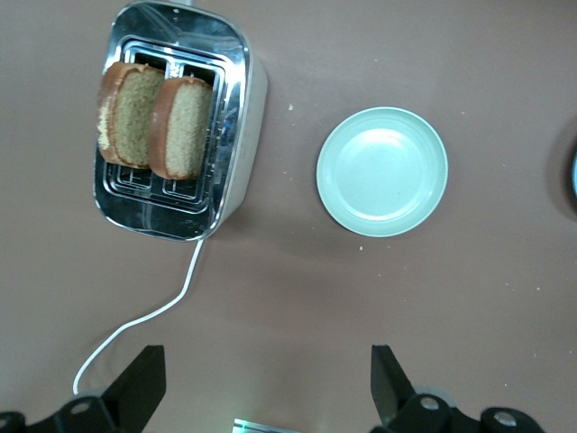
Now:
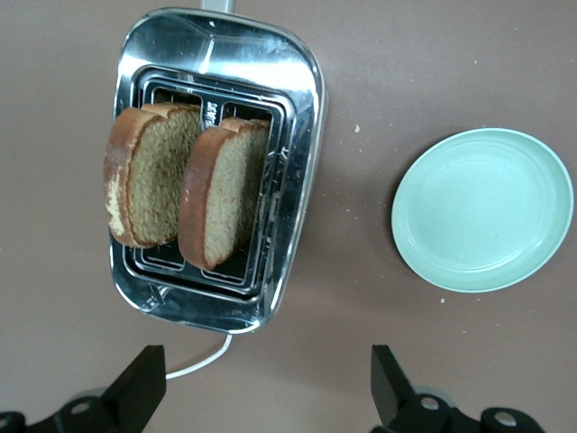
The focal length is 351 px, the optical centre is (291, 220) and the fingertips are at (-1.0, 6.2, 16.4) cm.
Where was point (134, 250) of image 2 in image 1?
[114, 169]
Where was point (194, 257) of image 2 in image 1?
[158, 164]
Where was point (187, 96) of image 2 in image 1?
[157, 63]
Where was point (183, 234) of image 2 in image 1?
[151, 146]
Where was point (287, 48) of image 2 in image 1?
[225, 29]
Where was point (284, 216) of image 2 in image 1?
[224, 145]
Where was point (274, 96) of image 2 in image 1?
[217, 61]
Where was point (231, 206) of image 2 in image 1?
[186, 137]
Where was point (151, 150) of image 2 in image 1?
[130, 91]
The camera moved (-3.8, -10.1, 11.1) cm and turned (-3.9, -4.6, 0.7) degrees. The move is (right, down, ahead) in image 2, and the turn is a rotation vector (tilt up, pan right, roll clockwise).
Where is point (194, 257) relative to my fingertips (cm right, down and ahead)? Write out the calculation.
Match in image 1: (158, 164)
Lens distortion: small
With the camera's turn undone = (158, 164) rotated by (3.9, 4.6, -0.7) degrees = (187, 142)
Parallax in y = 142 - 257 = -115 px
Pixels from centre = 142 - 220 = -78 px
Depth = (focal length × move down - pixels from centre × move ahead) / parallax = (351 × (-10.1) - (-78) × 11.1) / (-115) = (-3545.1 - (-865.8)) / (-115) = -2679.3 / (-115) = 23.3 cm
Right of the camera = (x - centre x) × depth / focal length = (194 - 291) × 23.3 / 351 = -6.4 cm
Down from the camera = (y - centre y) × depth / focal length = (257 - 220) × 23.3 / 351 = 2.5 cm
From the fingertips = (right, down, depth) - fingertips = (-6.4, 2.5, 23.3) - (-1.0, 6.2, 16.4) = (-5.4, -3.7, 6.9) cm
Between the fingers? no
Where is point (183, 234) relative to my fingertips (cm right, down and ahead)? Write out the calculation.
Match in image 1: (151, 146)
Lens distortion: small
With the camera's turn undone = (151, 146) rotated by (3.9, 4.6, -0.7) degrees = (180, 125)
Parallax in y = 125 - 234 = -109 px
Pixels from centre = 125 - 220 = -95 px
Depth = (focal length × move down - pixels from centre × move ahead) / parallax = (351 × (-10.1) - (-95) × 11.1) / (-109) = (-3545.1 - (-1054.5)) / (-109) = -2490.6 / (-109) = 22.8 cm
Right of the camera = (x - centre x) × depth / focal length = (183 - 291) × 22.8 / 351 = -7.0 cm
Down from the camera = (y - centre y) × depth / focal length = (234 - 220) × 22.8 / 351 = 0.9 cm
From the fingertips = (right, down, depth) - fingertips = (-7.0, 0.9, 22.8) - (-1.0, 6.2, 16.4) = (-6.0, -5.3, 6.4) cm
Between the fingers? no
